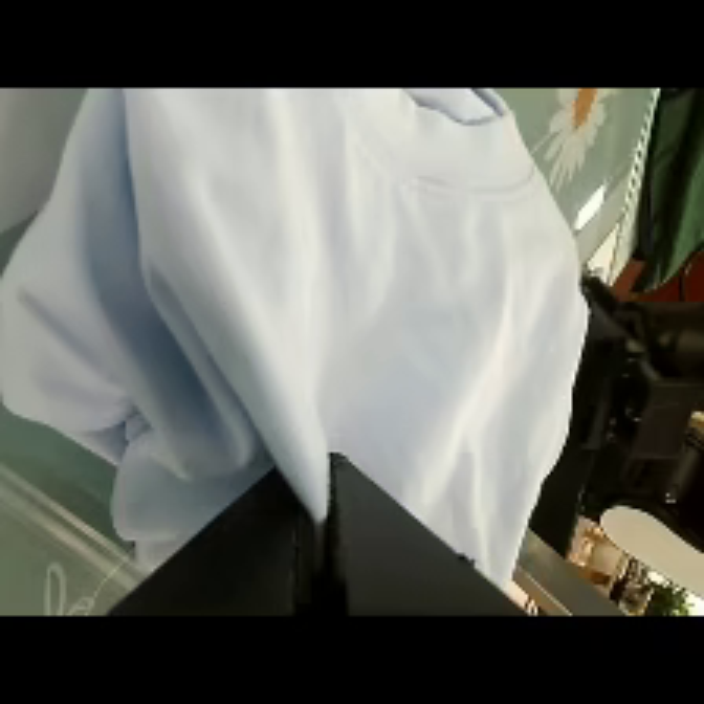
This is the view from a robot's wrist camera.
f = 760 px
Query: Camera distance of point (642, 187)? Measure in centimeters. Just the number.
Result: 72.0
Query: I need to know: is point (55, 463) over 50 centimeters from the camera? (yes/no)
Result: no
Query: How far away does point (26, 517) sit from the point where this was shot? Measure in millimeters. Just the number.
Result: 226
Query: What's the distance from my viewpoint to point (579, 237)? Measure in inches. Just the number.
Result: 23.7
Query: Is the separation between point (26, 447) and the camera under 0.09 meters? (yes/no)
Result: no
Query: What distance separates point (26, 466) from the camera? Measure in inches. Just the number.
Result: 8.6
